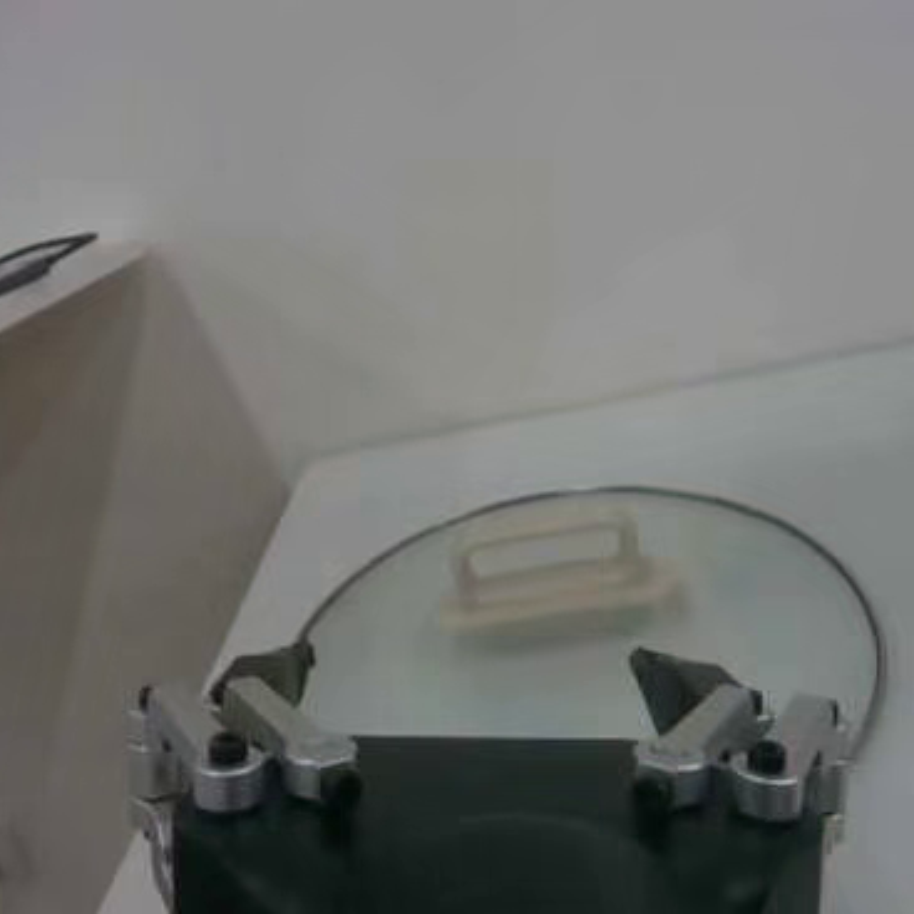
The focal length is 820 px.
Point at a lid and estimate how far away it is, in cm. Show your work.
Location: (525, 654)
Edges: (316, 614), (873, 614)
Size in the image = 873 − 316 = 557 px
Actual size ≈ 28.4 cm
Depth = focal length × actual size ÷ size in the image = 820 × 28.4 ÷ 557 = 41.8 cm
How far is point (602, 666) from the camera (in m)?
0.378
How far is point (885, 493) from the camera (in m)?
0.449
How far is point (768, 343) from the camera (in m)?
0.621
